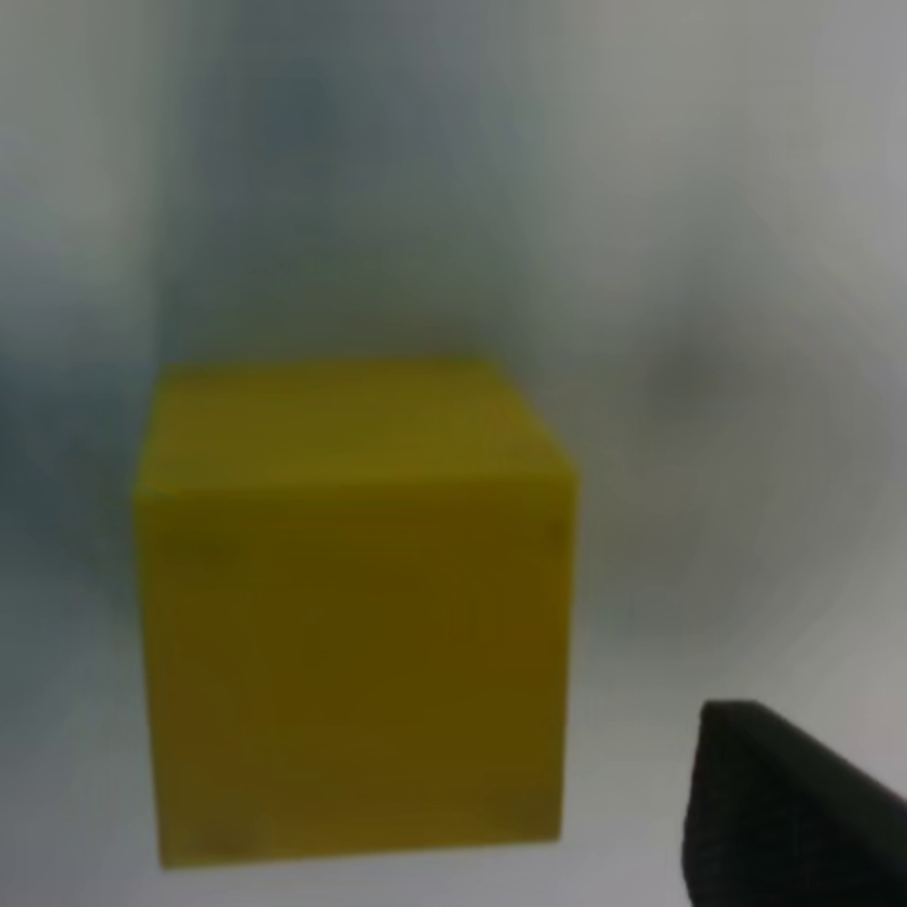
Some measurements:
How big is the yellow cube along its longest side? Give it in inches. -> 2.4 inches
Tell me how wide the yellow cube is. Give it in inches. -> 1.7 inches
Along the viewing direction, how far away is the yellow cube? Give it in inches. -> 4.4 inches
